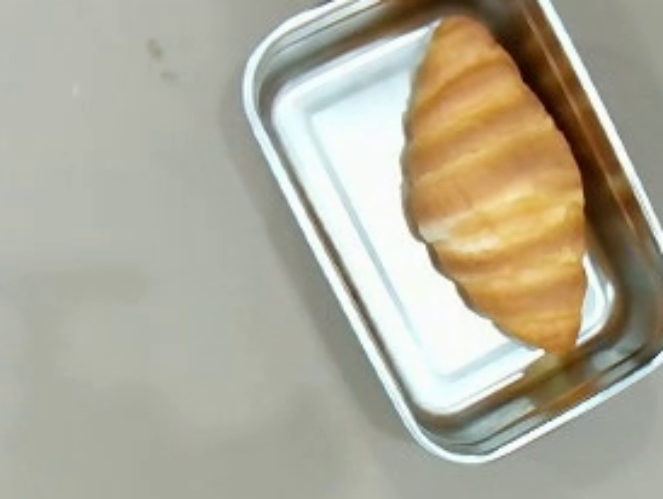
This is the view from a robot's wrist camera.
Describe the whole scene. A golden-brown croissant lies in a shiny, rectangular metal pan with rounded corners. The pan sits on a plain grey surface, which is otherwise empty apart from a few faint marks.
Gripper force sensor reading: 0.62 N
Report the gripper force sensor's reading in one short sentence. The gripper force sensor reads 0.62 N.
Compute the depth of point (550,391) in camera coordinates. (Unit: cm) 35.9 cm.
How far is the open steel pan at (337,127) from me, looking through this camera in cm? 37.3 cm.
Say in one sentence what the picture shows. The picture shows a croissant in an open metal pan on a grey surface, seen from above.
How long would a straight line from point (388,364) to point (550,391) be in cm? 7.0 cm.
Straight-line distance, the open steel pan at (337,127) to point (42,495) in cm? 20.6 cm.
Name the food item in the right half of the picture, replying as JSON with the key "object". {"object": "croissant"}
